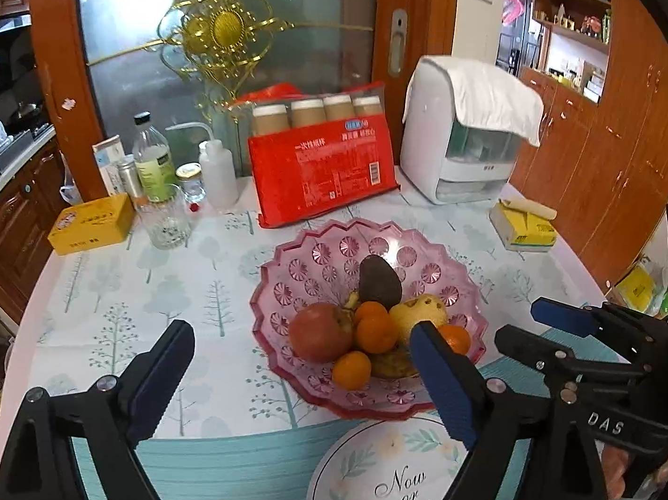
distance from camera to the red snack package at pixel [309, 171]?
~45.8 centimetres.
Width of the red fruit at pixel [322, 329] greater than 2.7 centimetres?
Yes.
how far away is the white appliance from the camera in this shot
~38.1 centimetres.
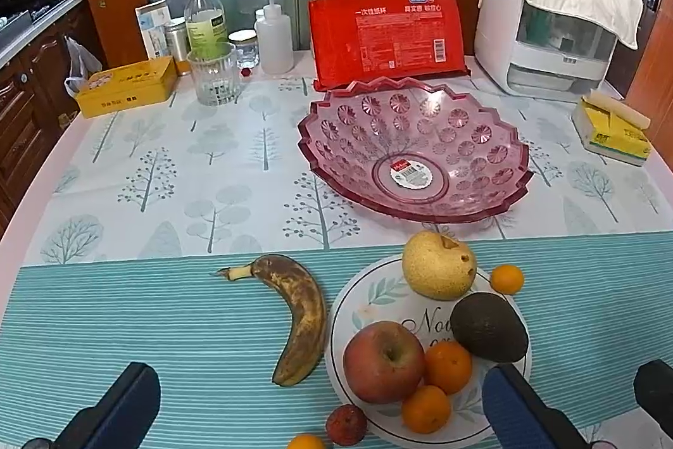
distance from camera to the brown banana?
~36.8 centimetres.
how far away is the dark avocado from the camera in this shot
~31.2 centimetres.
